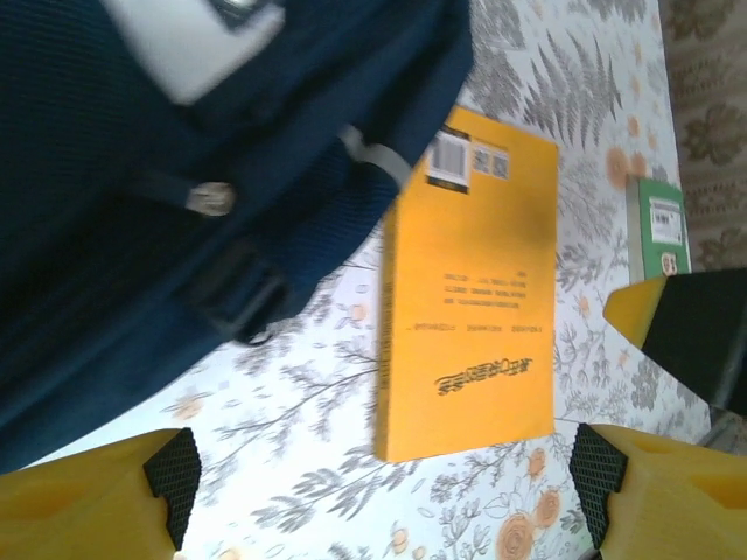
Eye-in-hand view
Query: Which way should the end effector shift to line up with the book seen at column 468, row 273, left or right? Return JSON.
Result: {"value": "right"}
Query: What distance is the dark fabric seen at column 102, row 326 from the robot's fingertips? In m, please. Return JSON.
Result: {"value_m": 0.092}
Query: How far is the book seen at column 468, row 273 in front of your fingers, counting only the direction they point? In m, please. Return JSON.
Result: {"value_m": 0.184}
